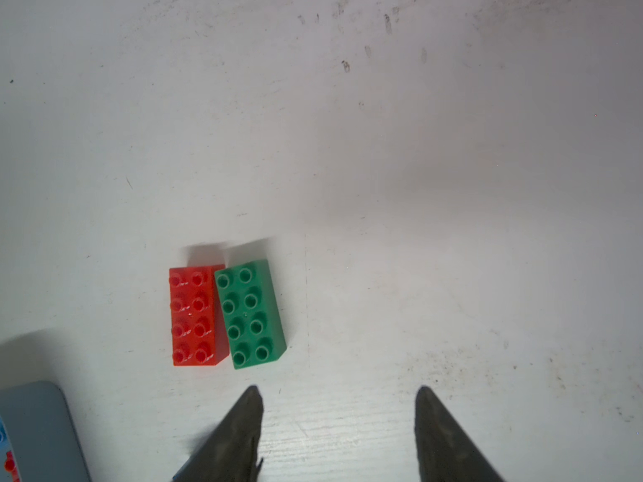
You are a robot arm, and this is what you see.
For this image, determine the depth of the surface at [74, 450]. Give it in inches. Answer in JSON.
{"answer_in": 8.9}
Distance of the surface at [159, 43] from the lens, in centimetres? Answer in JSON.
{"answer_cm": 22.7}
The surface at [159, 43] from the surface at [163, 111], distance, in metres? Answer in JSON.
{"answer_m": 0.050}
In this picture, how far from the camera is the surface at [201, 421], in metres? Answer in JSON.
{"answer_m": 0.215}
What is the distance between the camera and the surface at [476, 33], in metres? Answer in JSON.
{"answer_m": 0.186}
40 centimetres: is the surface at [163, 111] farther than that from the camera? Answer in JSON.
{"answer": false}
